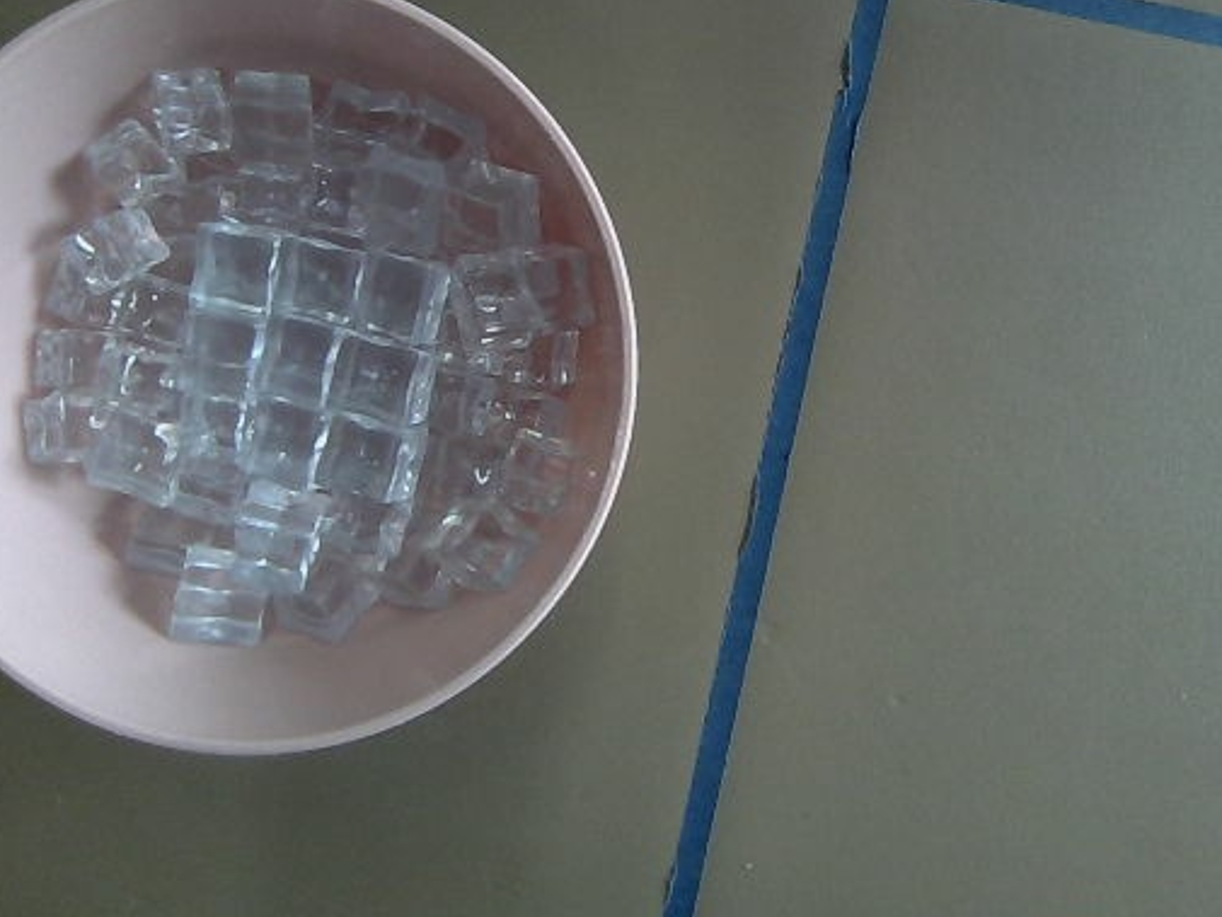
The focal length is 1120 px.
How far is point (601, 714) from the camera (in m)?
0.380
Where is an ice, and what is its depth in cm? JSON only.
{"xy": [124, 158], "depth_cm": 33.0}
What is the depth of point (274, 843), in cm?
38.1
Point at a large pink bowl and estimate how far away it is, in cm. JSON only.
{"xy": [37, 591], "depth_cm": 31.4}
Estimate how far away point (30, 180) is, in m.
0.320
